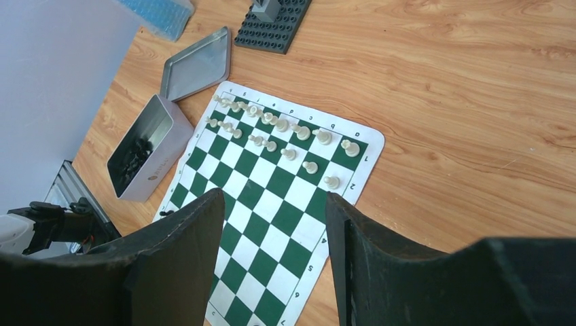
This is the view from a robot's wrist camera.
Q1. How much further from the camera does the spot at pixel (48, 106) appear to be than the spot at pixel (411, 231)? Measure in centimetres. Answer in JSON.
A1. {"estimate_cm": 44.8}

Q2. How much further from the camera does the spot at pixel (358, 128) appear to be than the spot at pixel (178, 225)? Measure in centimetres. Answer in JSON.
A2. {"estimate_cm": 27.0}

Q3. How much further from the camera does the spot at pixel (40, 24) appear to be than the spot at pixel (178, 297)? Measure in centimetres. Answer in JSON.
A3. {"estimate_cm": 59.9}

